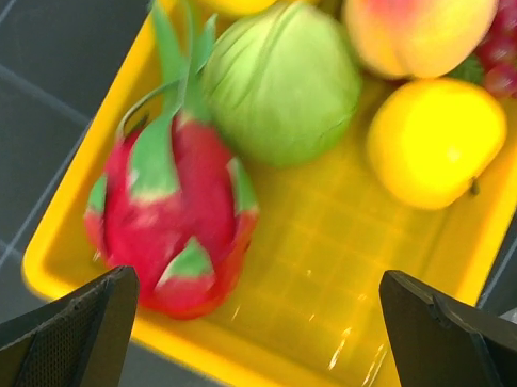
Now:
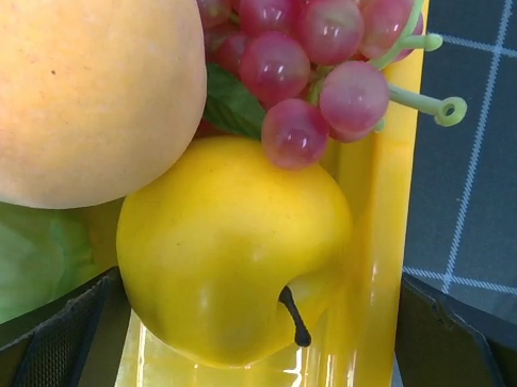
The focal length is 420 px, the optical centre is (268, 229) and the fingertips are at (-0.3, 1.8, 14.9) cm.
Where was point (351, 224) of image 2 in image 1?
[505, 138]
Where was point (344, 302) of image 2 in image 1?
[490, 185]
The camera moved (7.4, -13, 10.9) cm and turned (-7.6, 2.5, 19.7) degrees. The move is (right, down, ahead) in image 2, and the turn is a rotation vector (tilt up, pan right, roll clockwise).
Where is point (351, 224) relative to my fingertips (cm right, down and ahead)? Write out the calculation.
Same point in image 1: (505, 138)
Lens distortion: small
With the camera's turn undone = (505, 138) rotated by (7.6, -2.5, -19.7) degrees = (438, 6)
Shift in y = 6 − 224 = -218 px
Pixels from centre = 6 − 229 = -223 px
Depth = (focal length × move down − pixels from centre × move ahead) / shift = (420 × (-13) − (-223) × 10.9) / (-218) = (-5460 − (-2430.7)) / (-218) = -3029.3 / (-218) = 13.9 cm
Right of the camera = (x − centre x) × depth / focal length = (351 − 268) × 13.9 / 420 = 2.7 cm
Down from the camera = (y − centre y) × depth / focal length = (224 − 229) × 13.9 / 420 = -0.2 cm
Offset = (right, down, depth) − fingertips = (2.7, -0.2, 13.9) − (-0.3, 1.8, 14.9) = (3.0, -2.0, -1.0) cm
Between the fingers? no
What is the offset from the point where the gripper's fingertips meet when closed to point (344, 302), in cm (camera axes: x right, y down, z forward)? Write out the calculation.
Same point in image 1: (490, 185)
Lens distortion: small
With the camera's turn undone = (490, 185) rotated by (7.6, -2.5, -19.7) degrees = (437, 59)
Shift in y = 59 − 302 = -243 px
Pixels from centre = 59 − 229 = -170 px
Depth = (focal length × move down − pixels from centre × move ahead) / shift = (420 × (-13) − (-170) × 10.9) / (-243) = (-5460 − (-1853)) / (-243) = -3607 / (-243) = 14.8 cm
Right of the camera = (x − centre x) × depth / focal length = (344 − 268) × 14.8 / 420 = 2.7 cm
Down from the camera = (y − centre y) × depth / focal length = (302 − 229) × 14.8 / 420 = 2.6 cm
Offset = (right, down, depth) − fingertips = (2.7, 2.6, 14.8) − (-0.3, 1.8, 14.9) = (3.0, 0.8, -0.1) cm
Between the fingers? maybe
